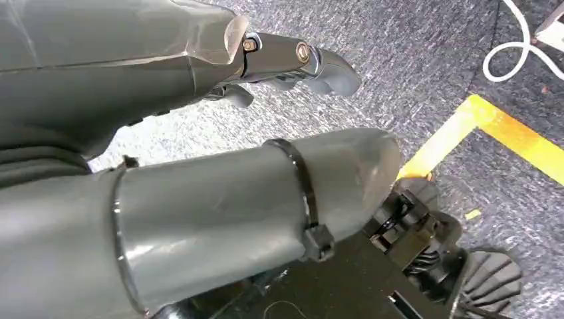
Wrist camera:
**Is it more than 90 millimetres from the camera to the surface at (403, 290)?
A. No B. Yes**
B

**Tell me the distance between the camera and the surface at (191, 116).
A. 331 millimetres B. 1374 millimetres C. 532 millimetres D. 855 millimetres**
D

**Does the surface at (225, 127) appear closer to the camera than the surface at (481, 165) in this picture?
A. Yes B. No**
B

**So which is further, the surface at (412, 289) or the surface at (407, 151)?
A. the surface at (412, 289) B. the surface at (407, 151)**
B

**How far is the surface at (481, 165) away from the surface at (225, 127)?
A. 305 millimetres B. 428 millimetres C. 602 millimetres D. 846 millimetres**
C

